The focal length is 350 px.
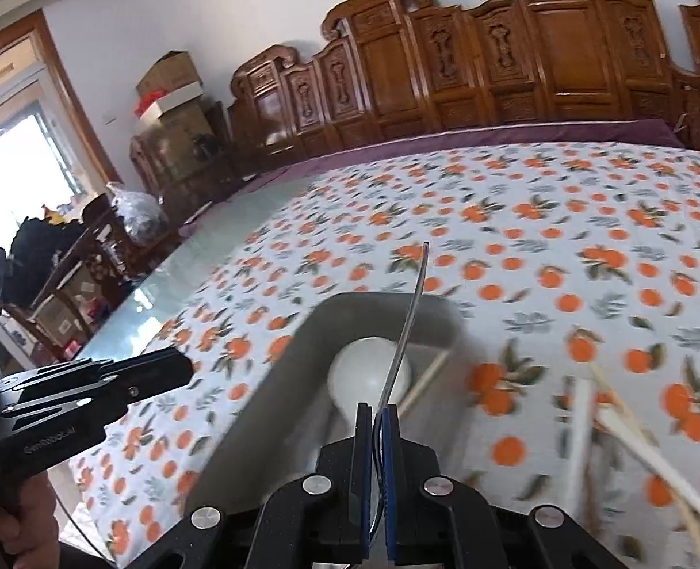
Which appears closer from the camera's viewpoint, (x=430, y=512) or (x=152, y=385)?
(x=430, y=512)

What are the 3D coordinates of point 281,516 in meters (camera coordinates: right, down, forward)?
(-0.016, 0.049, 0.063)

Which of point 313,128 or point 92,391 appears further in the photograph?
point 313,128

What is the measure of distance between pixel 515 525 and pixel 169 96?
223.6cm

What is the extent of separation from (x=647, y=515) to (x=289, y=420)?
9.96 inches

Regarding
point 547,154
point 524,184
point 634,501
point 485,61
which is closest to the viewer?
point 634,501

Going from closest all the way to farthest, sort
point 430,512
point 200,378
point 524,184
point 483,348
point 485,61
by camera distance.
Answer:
point 430,512, point 483,348, point 200,378, point 524,184, point 485,61

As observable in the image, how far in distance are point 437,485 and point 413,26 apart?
1.49 metres

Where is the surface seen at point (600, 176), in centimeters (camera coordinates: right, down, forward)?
(33.7, -16.1, 38.4)

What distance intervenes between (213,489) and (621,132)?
3.902 feet

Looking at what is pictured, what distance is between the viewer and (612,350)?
0.649ft

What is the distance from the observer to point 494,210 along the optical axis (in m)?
0.40

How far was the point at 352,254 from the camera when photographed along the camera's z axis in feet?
1.48

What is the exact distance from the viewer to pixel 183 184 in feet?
5.70

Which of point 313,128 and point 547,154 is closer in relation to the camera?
point 547,154

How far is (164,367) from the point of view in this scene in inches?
6.68

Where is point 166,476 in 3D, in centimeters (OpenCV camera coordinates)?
(-17.9, 17.4, 26.7)

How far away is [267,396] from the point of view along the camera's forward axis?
9.34 inches

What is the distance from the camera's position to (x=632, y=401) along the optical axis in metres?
0.16

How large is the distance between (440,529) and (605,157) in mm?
582

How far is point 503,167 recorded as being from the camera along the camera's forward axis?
0.50 meters

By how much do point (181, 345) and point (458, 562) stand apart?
477 millimetres

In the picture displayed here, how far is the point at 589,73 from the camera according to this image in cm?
81.7
